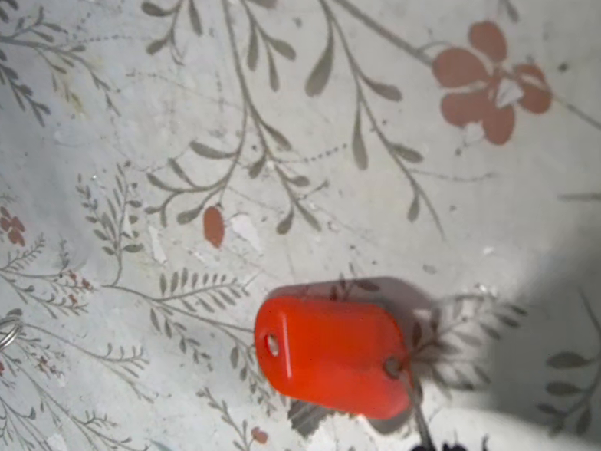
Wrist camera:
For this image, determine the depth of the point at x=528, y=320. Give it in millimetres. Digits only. 88
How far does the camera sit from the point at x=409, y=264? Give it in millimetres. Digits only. 101
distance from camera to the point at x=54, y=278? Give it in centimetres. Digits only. 20.4
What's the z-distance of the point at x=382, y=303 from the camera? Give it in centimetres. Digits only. 11.0
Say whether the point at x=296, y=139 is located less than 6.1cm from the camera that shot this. No
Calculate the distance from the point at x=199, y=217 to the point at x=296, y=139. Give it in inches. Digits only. 1.6
